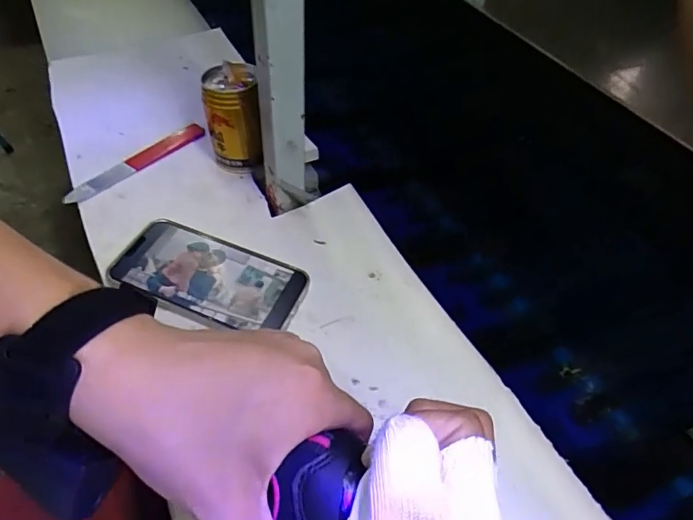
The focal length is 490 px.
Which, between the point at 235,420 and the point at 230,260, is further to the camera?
the point at 230,260

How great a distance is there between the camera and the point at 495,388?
376 mm

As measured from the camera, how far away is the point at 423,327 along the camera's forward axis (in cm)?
41.8

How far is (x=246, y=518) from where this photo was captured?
195mm

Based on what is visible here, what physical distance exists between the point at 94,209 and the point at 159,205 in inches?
2.36

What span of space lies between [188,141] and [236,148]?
8.8cm

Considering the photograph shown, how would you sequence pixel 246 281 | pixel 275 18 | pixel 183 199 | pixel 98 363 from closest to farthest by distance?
pixel 98 363
pixel 275 18
pixel 246 281
pixel 183 199

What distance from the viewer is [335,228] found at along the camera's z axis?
47.5 centimetres

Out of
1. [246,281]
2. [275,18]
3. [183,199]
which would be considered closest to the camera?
[275,18]

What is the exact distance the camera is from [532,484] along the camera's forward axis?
332 millimetres

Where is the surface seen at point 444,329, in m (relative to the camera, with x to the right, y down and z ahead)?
(0.084, 0.060, 0.418)

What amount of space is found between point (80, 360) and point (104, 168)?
1.260ft

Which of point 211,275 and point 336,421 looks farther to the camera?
point 211,275

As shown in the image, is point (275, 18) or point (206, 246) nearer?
point (275, 18)

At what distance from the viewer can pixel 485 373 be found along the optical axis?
38.4 cm

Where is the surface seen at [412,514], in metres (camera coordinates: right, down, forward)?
(0.021, 0.083, 0.158)

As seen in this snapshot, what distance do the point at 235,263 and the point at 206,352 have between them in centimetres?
22.3

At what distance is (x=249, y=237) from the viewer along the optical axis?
472 mm

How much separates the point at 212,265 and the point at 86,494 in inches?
9.28

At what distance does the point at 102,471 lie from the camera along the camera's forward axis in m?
0.217

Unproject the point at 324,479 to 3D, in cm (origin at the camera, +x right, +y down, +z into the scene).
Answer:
(-0.9, 8.9, 19.8)

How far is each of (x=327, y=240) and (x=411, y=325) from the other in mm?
117

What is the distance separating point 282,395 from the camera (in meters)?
0.203
